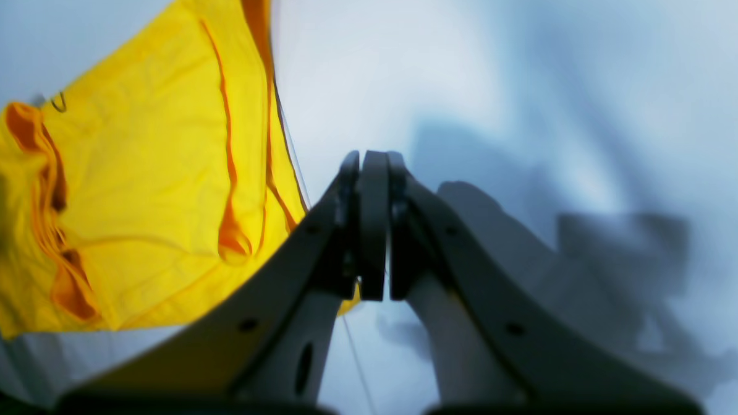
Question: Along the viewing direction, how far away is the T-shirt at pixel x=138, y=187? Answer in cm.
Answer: about 25.7 cm

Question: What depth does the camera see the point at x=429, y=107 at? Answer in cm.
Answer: about 16.5 cm

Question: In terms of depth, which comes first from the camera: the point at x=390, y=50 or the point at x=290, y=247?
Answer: the point at x=290, y=247

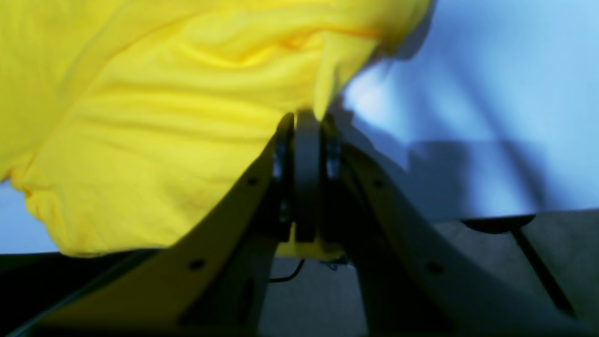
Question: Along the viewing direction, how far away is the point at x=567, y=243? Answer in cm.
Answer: about 75.5 cm

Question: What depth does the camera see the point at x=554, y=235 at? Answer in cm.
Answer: about 75.8 cm

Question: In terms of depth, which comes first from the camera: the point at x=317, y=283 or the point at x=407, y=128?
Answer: the point at x=407, y=128

